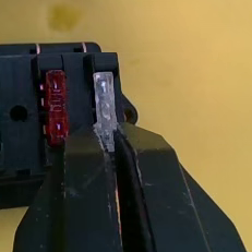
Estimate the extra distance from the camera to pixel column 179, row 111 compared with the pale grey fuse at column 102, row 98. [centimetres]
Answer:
3.4
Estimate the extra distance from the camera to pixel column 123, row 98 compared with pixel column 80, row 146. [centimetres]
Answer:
6.7
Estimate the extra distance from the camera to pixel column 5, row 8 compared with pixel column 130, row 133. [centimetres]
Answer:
4.8
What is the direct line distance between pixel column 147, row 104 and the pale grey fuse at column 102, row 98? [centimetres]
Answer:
3.3
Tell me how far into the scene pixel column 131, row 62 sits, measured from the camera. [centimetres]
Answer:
15.6
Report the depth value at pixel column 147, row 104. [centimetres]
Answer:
15.5
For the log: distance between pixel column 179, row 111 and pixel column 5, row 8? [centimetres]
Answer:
7.2
